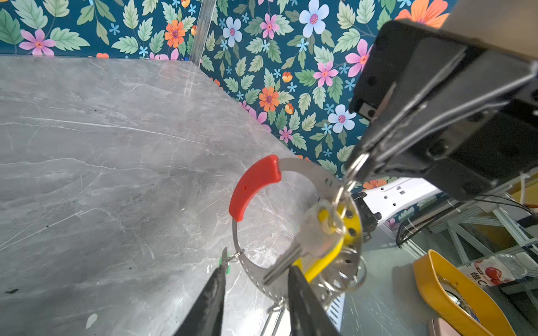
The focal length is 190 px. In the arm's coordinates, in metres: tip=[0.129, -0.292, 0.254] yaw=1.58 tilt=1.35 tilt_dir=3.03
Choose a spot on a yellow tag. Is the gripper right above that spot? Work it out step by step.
Yellow tag: at (335, 250)
Spot straight below the gripper: below the image
Gap right in the image ≈ 0.022 m
Gap up in the image ≈ 0.003 m
Image right, in the arm's axes = (cos(yaw), sin(yaw)) = (cos(1.58), sin(1.58)) = (-0.009, 1.000)
Image up, in the arm's axes = (-sin(yaw), cos(yaw)) = (-1.000, -0.009)
Move = gap right × image right + gap up × image up = 0.022 × (-0.009, 1.000) + 0.003 × (-1.000, -0.009) = (-0.003, 0.022) m
Goal = tip + move = (0.129, -0.292) + (-0.003, 0.022) = (0.126, -0.270) m
Length of the move = √((-0.003)² + 0.022²) = 0.022 m
Lined up (within 0.02 m)? 0.022 ≥ 0.02, so no
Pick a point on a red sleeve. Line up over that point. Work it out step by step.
Red sleeve: at (253, 186)
Spot straight below the gripper: below the image
Gap right in the image ≈ -0.005 m
Gap up in the image ≈ 0.054 m
Image right, in the arm's axes = (cos(yaw), sin(yaw)) = (cos(1.58), sin(1.58)) = (-0.009, 1.000)
Image up, in the arm's axes = (-sin(yaw), cos(yaw)) = (-1.000, -0.009)
Move = gap right × image right + gap up × image up = -0.005 × (-0.009, 1.000) + 0.054 × (-1.000, -0.009) = (-0.054, -0.005) m
Goal = tip + move = (0.129, -0.292) + (-0.054, -0.005) = (0.075, -0.297) m
Length of the move = √((-0.054)² + (-0.005)²) = 0.054 m
Lined up already (within 0.02 m)? 0.054 ≥ 0.02, so no
